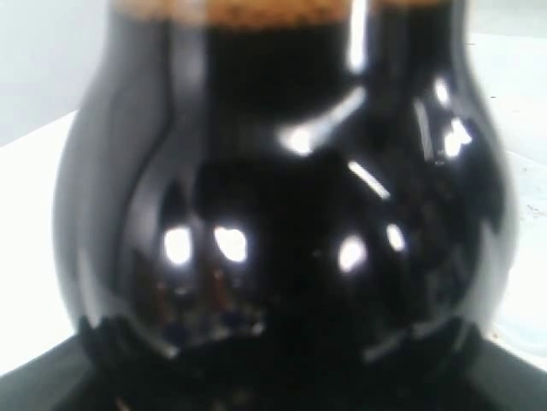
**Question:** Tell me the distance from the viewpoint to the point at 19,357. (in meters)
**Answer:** 0.237 meters

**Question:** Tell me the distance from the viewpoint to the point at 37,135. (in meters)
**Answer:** 0.456 meters

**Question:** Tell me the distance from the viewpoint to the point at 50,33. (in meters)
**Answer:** 0.440 meters

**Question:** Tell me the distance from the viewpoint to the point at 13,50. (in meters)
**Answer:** 0.421 meters

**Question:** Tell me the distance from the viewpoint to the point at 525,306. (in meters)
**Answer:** 0.237 meters

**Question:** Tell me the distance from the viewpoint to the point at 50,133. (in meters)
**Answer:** 0.459 meters

